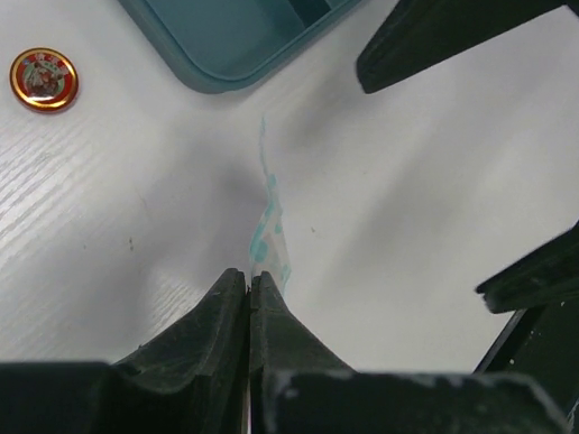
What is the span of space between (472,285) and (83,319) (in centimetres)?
21.8

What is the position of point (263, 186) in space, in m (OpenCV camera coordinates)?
(-0.013, -0.015, 0.239)

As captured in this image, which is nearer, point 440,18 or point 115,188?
point 440,18

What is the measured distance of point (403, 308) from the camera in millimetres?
273

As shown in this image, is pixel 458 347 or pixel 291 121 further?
pixel 458 347

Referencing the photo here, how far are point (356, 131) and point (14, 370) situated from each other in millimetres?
244

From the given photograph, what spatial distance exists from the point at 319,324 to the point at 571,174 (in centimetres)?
21.4

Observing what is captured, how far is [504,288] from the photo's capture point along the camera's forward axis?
0.420 feet

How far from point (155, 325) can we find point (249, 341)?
12.9 cm

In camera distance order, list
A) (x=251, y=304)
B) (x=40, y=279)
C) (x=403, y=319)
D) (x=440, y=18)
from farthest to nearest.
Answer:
(x=403, y=319), (x=40, y=279), (x=440, y=18), (x=251, y=304)

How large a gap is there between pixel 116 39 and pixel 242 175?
0.083 metres

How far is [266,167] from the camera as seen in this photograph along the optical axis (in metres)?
0.240

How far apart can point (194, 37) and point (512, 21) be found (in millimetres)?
134

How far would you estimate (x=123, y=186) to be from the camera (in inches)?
8.29

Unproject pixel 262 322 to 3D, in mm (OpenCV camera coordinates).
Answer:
(-6, 22, 99)

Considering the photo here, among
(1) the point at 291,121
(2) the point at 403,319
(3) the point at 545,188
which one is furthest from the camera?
(3) the point at 545,188

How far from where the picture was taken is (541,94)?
1.075 feet

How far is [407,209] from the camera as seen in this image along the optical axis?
10.89 inches

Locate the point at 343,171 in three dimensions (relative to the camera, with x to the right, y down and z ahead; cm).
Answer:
(2.8, -2.4, 26.0)

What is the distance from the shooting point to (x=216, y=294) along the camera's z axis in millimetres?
118

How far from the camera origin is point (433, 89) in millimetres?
288

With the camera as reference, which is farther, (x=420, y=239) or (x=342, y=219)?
(x=420, y=239)

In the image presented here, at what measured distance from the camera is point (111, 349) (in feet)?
0.675
